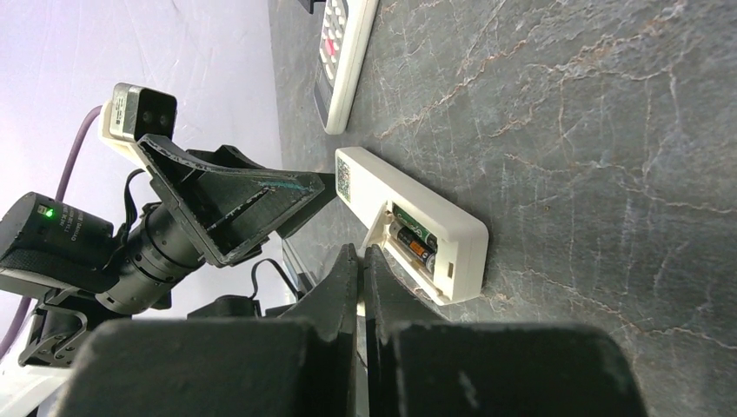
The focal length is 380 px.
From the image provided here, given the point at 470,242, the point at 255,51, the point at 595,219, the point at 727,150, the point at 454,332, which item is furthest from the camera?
the point at 255,51

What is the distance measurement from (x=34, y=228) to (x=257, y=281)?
0.539m

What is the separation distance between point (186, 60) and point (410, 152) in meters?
0.592

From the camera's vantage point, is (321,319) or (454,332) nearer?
(454,332)

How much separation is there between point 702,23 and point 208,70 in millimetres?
704

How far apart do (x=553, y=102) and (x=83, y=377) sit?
0.413 feet

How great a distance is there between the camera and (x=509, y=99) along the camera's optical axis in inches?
5.19

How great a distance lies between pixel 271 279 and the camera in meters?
0.772

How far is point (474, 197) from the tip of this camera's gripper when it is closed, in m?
0.052

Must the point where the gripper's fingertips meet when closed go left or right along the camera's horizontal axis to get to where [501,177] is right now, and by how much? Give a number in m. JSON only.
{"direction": "right", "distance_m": 0.052}

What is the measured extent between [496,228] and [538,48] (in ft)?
0.214

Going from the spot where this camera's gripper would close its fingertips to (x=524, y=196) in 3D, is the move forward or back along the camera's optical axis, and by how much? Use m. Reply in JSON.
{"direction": "back", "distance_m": 0.019}

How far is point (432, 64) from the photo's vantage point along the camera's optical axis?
17.6cm

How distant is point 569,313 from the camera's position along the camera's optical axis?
119 mm

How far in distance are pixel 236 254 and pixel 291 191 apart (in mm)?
54

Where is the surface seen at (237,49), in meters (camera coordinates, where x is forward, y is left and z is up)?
(0.663, 0.228, 0.284)

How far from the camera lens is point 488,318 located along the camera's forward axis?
0.159m

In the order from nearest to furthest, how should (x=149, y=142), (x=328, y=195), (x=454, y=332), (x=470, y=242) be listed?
(x=454, y=332) → (x=470, y=242) → (x=149, y=142) → (x=328, y=195)

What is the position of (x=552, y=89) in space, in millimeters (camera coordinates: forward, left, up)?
(115, -57, 37)

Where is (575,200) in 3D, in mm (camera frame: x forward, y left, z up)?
(112, -63, 3)

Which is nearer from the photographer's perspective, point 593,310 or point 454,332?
point 454,332

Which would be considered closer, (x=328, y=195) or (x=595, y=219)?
(x=595, y=219)

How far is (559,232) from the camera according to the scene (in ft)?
0.390

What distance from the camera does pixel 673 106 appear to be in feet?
0.279

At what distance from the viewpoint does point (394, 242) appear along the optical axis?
19.4 centimetres

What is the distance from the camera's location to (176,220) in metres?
0.254

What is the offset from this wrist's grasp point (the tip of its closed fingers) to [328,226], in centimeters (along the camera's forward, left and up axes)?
(24.9, 3.9, -0.1)
